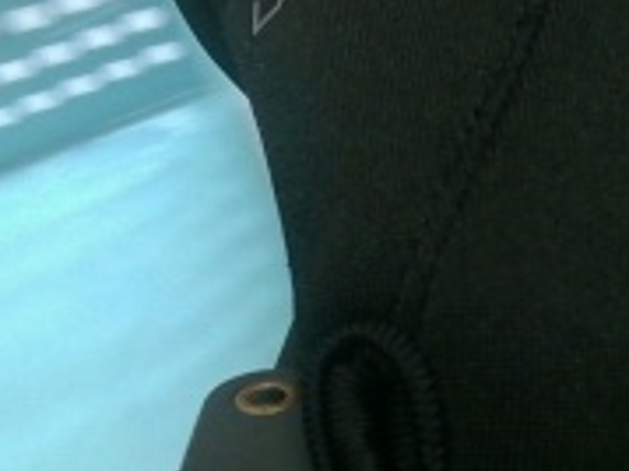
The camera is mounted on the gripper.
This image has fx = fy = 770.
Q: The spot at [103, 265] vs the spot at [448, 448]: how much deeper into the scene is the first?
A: About 20.5 centimeters
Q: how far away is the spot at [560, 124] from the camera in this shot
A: About 7.1 centimeters
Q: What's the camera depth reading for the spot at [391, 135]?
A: About 7.7 centimeters
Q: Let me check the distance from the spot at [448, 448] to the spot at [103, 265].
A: About 22.1 centimeters
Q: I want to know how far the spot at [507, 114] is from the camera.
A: About 7.2 centimeters
